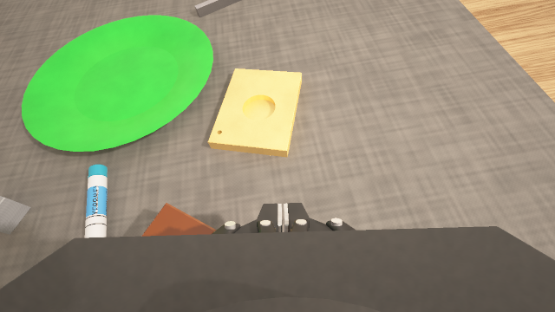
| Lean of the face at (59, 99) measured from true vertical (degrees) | 70° |
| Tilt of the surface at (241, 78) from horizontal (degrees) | 0° |
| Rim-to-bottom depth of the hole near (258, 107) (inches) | 0.3 inches |
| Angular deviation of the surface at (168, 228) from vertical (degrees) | 90° |
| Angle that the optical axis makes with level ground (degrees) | 59° |
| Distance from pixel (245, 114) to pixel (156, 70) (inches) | 5.2 inches |
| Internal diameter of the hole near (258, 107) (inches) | 1.3 inches |
